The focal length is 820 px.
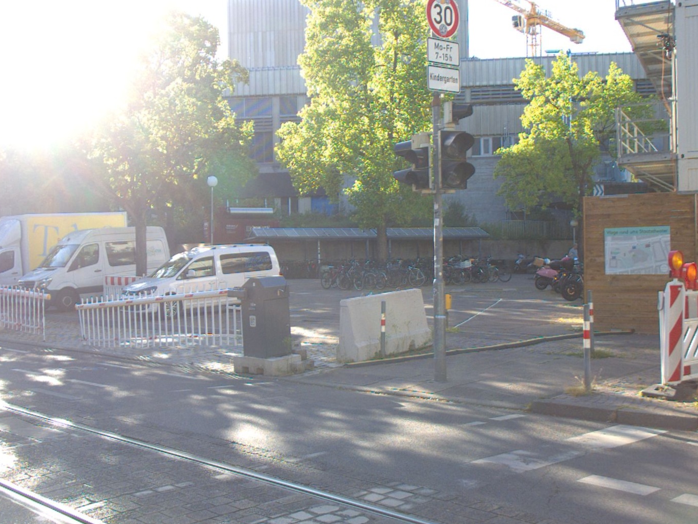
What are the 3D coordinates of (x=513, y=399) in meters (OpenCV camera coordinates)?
(1.90, 1.52, 9.58)

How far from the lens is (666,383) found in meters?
9.06

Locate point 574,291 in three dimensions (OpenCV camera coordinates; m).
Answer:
(6.54, 0.80, 24.06)

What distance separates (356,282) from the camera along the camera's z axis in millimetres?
32569

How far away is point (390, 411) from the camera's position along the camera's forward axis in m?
9.17

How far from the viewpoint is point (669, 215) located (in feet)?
50.1

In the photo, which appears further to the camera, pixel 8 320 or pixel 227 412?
pixel 8 320

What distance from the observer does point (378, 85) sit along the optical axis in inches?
1622

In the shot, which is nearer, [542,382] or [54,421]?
[54,421]

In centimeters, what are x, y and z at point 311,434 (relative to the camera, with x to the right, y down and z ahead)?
(-35, 155, 776)

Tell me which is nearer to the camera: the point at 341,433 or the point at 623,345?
the point at 341,433

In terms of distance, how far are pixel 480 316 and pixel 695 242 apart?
5749mm

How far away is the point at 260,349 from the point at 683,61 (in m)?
9.98

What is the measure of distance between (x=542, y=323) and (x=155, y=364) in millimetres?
8147

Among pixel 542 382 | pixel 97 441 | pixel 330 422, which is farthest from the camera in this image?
pixel 542 382

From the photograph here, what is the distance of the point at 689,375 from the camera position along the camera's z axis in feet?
30.4

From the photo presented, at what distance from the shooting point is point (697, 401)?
853 centimetres

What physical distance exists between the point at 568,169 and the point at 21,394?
36.8 m

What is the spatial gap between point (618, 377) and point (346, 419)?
381 cm

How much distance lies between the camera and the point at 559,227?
189 feet

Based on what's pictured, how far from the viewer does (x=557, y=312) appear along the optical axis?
20.1 m

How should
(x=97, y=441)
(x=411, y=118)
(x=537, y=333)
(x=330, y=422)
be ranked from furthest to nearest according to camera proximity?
(x=411, y=118) → (x=537, y=333) → (x=330, y=422) → (x=97, y=441)

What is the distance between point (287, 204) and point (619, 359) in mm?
48007
